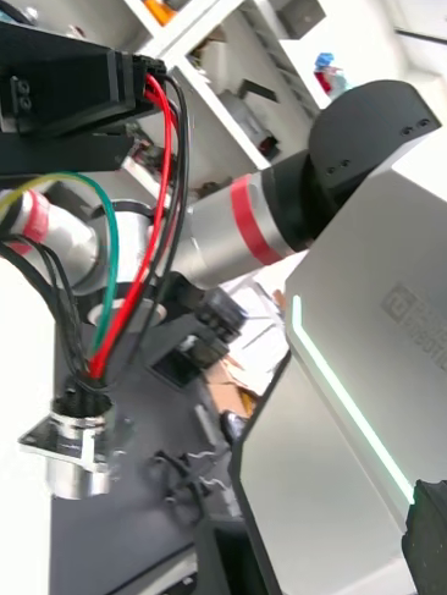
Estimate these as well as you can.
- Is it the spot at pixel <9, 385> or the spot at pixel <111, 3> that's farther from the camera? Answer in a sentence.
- I think the spot at pixel <111, 3>.
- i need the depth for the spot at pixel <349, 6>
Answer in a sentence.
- It's roughly 3027mm from the lens.
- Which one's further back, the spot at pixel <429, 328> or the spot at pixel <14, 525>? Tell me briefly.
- The spot at pixel <14, 525>.
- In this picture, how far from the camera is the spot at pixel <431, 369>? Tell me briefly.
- 217mm or so.
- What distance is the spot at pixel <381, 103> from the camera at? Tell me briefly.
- Estimated at 380mm.
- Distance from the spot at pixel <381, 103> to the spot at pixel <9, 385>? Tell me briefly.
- Best guess: 654mm.
